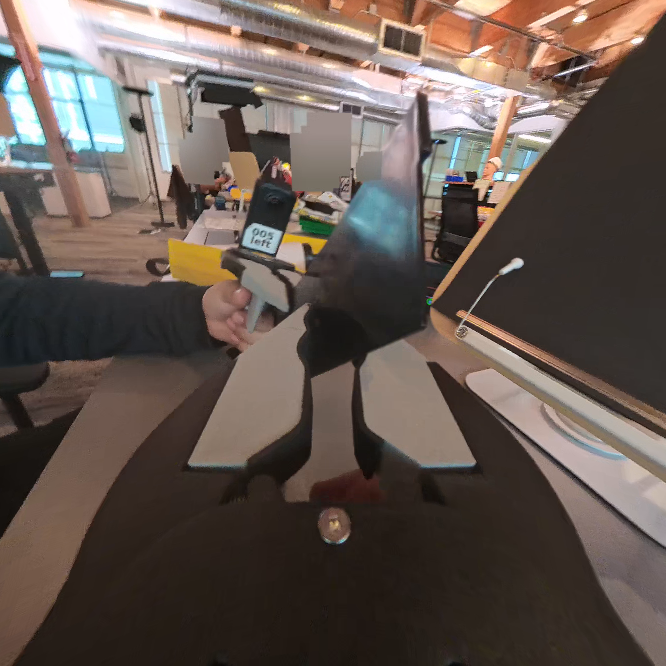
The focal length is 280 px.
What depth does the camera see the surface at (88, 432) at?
~24.8 cm.
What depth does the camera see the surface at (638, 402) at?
~19.3 cm.
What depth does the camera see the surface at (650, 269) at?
~21.2 cm.
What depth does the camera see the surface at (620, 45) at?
~442.7 cm.
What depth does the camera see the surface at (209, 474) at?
~6.2 cm.
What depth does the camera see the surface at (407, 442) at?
~6.8 cm.
